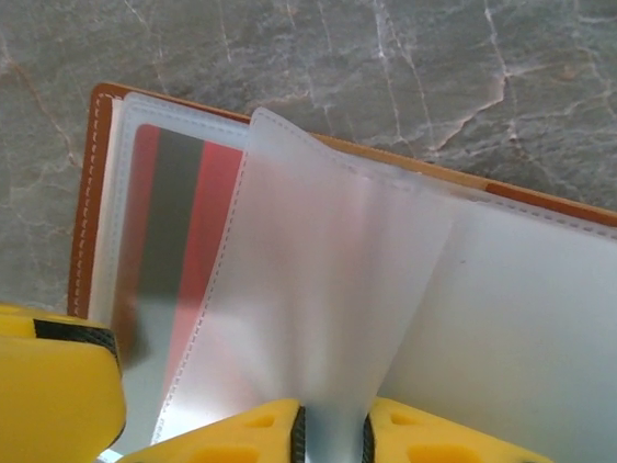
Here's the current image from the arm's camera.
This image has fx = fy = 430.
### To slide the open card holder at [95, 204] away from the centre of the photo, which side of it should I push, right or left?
right

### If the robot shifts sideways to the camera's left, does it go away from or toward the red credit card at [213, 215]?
toward

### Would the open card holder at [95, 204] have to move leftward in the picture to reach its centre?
no

